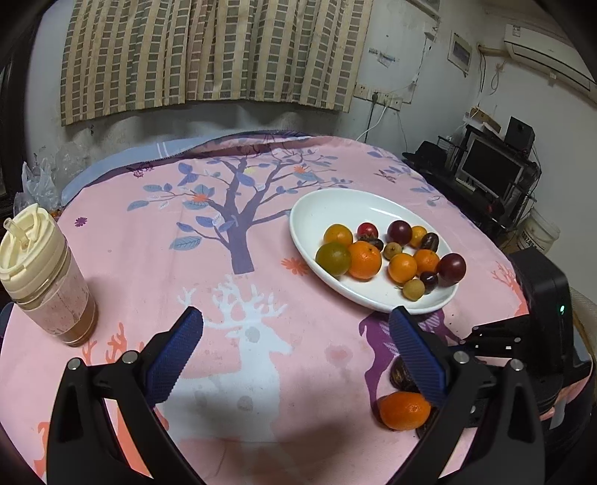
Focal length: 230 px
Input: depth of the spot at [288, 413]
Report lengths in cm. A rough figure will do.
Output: 15
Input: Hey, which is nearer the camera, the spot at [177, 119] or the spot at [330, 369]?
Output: spot at [330, 369]
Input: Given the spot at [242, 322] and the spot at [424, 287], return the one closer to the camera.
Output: spot at [242, 322]
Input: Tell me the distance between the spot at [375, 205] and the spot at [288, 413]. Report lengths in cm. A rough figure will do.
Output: 35
